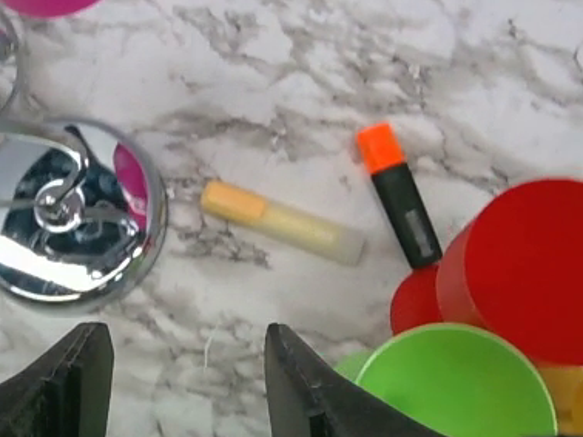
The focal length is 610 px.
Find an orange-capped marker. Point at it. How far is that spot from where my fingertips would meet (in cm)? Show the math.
Where the fingertips would meet: pixel (184, 340), depth ≈ 14.9 cm
Orange-capped marker: pixel (380, 149), depth ≈ 42.8 cm
Ahead = object depth - fingertip depth = 42.8 - 14.9 = 27.9 cm
Right of the fingertips ≈ 12.8 cm
Down from the fingertips ≈ -9.9 cm
Total distance = √(ahead² + right² + down²) = √(27.9² + 12.8² + (-9.9)²) = 32.3 cm
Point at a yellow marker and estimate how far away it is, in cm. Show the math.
Pixel: (329, 240)
Edges: (202, 193), (361, 251)
Size in pixels = √((361 - 202)² + (251 - 193)²) = 169 px
Actual size ≈ 11.9 cm
Distance = focal length · actual size / size in pixels = 610 · 11.9 / 169 = 43.0 cm
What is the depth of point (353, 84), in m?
0.456
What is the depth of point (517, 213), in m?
0.262
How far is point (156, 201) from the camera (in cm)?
43.1
